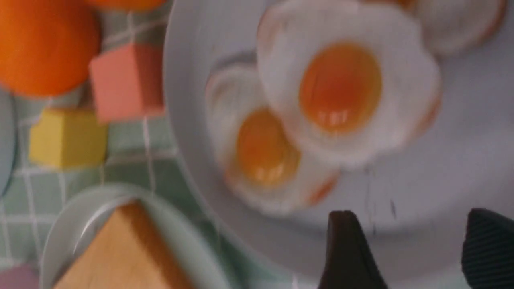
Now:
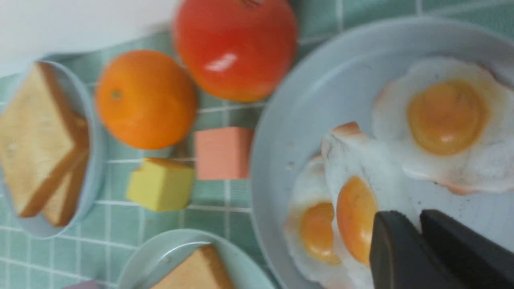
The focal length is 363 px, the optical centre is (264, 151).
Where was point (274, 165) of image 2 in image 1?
[190, 92]
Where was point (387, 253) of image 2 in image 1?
on the gripper
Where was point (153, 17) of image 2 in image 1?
out of view
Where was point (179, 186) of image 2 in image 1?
[89, 137]
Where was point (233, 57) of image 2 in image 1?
out of view
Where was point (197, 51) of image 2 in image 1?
out of view
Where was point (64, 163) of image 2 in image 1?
out of view
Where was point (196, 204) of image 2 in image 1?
[115, 157]
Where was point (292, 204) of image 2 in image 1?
[216, 137]
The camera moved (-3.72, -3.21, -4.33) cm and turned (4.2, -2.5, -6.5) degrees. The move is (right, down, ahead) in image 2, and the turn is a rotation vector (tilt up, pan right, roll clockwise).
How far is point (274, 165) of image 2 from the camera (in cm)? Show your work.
Match in image 1: (190, 92)
Lens distortion: small
Without the rotation = (190, 92) rotated by (-4.2, 2.5, 6.5) degrees = (212, 112)
Parallax in x = 212 - 274 = -62 px
Pixels from centre = 212 - 264 = -52 px
Depth = (focal length * move right - pixels from centre * move ahead) / parallax = (363 * (-3.72) - (-52) * (-4.33)) / (-62) = (-1350.36 - 225.16) / (-62) = -1575.52 / (-62) = 25.4 cm
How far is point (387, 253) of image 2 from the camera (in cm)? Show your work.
Match in image 1: it moves with the camera, so can't triangulate
Estimated depth ≈ 9.1 cm
